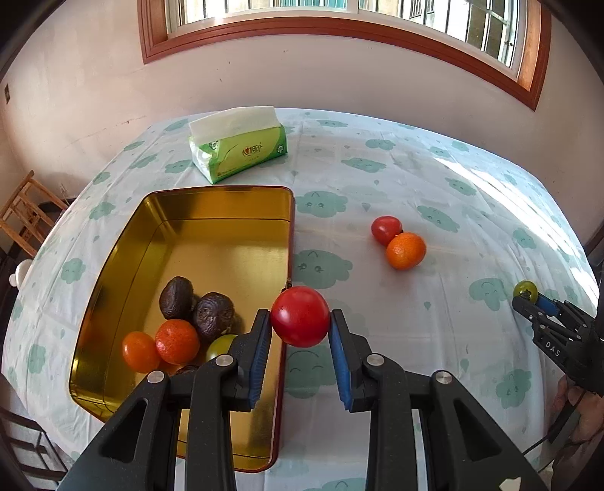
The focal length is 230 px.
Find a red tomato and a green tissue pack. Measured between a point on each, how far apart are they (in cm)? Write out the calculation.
Red tomato: pixel (298, 312), depth: about 10.7 cm
Green tissue pack: pixel (231, 140), depth: about 28.1 cm
Offset across the image: about 20.8 cm
Depth offset = 28.1 - 10.7 = 17.4 cm
Distance = sqrt(offset across the image^2 + depth offset^2) = sqrt(20.8^2 + 17.4^2) = 27.1 cm
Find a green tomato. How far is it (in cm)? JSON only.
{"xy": [221, 345], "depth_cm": 14.6}
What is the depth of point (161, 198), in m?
0.227
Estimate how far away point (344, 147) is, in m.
0.376
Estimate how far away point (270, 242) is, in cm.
24.2
